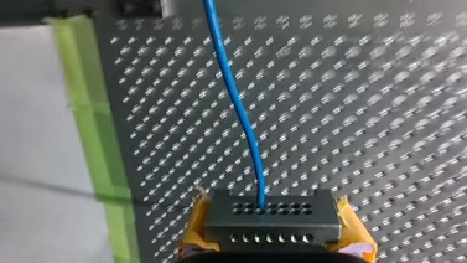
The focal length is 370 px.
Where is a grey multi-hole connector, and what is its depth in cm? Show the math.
Pixel: (296, 225)
Endpoints: (206, 220), (338, 220)
Apparent size = 338 - 206 = 132 px
Physical size ≈ 4.0 cm
Distance = focal length * physical size / apparent size = 370 * 4.0 / 132 = 11.2 cm
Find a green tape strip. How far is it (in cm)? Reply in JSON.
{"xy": [73, 30], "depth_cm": 37.8}
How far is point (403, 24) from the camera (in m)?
0.29
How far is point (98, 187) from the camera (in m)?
0.46
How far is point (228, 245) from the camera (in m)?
0.11
